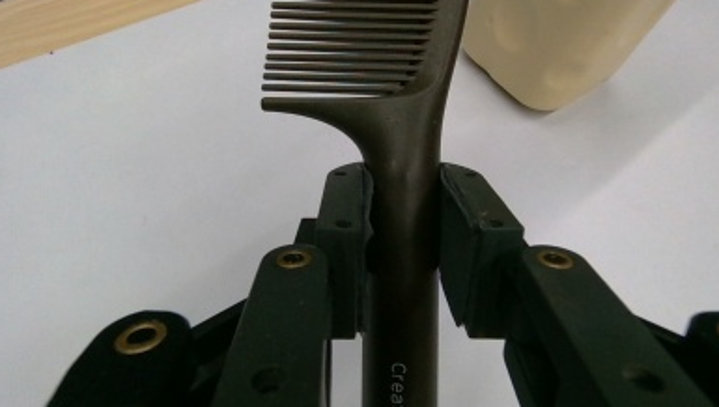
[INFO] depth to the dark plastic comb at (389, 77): 3.9 inches
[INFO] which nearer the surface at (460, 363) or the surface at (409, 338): the surface at (409, 338)
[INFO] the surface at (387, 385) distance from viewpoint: 3.7 inches
